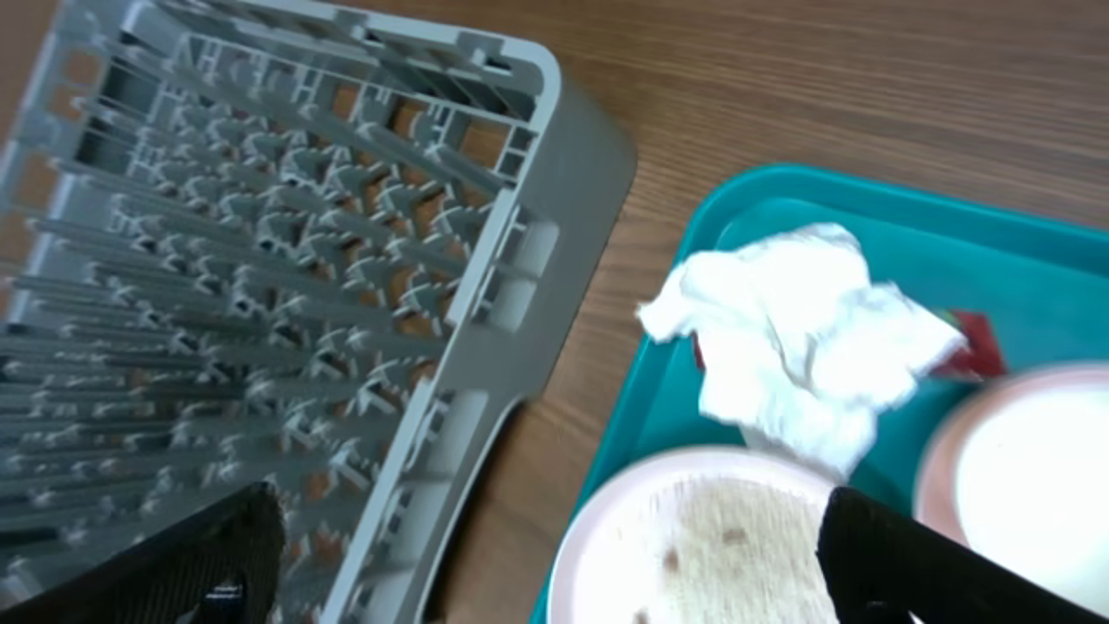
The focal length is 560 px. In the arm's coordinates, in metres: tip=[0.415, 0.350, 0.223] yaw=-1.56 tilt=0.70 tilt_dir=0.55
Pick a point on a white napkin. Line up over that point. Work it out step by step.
White napkin: at (818, 340)
Where the gripper would land: (718, 437)
Error right in the image: about 0.051 m
Error up in the image: about 0.046 m
Image right, in the arm's axes = (cos(yaw), sin(yaw)) = (cos(-1.56), sin(-1.56)) = (0.011, -1.000)
Image up, in the arm's axes = (-sin(yaw), cos(yaw)) = (1.000, 0.011)
Move = error right * image right + error up * image up = 0.051 * (0.011, -1.000) + 0.046 * (1.000, 0.011) = (0.047, -0.050) m
Goal = tip + move = (0.415, 0.350) + (0.047, -0.050) = (0.462, 0.300) m
Distance to move = sqrt(0.047^2 + (-0.050)^2) = 0.069 m
Lined up before the move (within 0.02 m)? 0.069 >= 0.02, so no
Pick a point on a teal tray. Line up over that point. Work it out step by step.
Teal tray: at (972, 257)
Where the gripper would land: (718, 437)
Error right in the image: about 0.121 m
Error up in the image: about 0.088 m
Image right, in the arm's axes = (cos(yaw), sin(yaw)) = (cos(-1.56), sin(-1.56)) = (0.011, -1.000)
Image up, in the arm's axes = (-sin(yaw), cos(yaw)) = (1.000, 0.011)
Move = error right * image right + error up * image up = 0.121 * (0.011, -1.000) + 0.088 * (1.000, 0.011) = (0.089, -0.120) m
Goal = tip + move = (0.415, 0.350) + (0.089, -0.120) = (0.504, 0.230) m
Distance to move = sqrt(0.089^2 + (-0.120)^2) = 0.149 m
Lined up before the move (within 0.02 m)? 0.149 >= 0.02, so no
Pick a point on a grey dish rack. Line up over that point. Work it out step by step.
Grey dish rack: at (317, 181)
Where the gripper would land: (718, 437)
Error right in the image: about -0.294 m
Error up in the image: about 0.184 m
Image right, in the arm's axes = (cos(yaw), sin(yaw)) = (cos(-1.56), sin(-1.56)) = (0.011, -1.000)
Image up, in the arm's axes = (-sin(yaw), cos(yaw)) = (1.000, 0.011)
Move = error right * image right + error up * image up = -0.294 * (0.011, -1.000) + 0.184 * (1.000, 0.011) = (0.181, 0.296) m
Goal = tip + move = (0.415, 0.350) + (0.181, 0.296) = (0.596, 0.646) m
Distance to move = sqrt(0.181^2 + 0.296^2) = 0.347 m
Lined up before the move (within 0.02 m)? 0.347 >= 0.02, so no
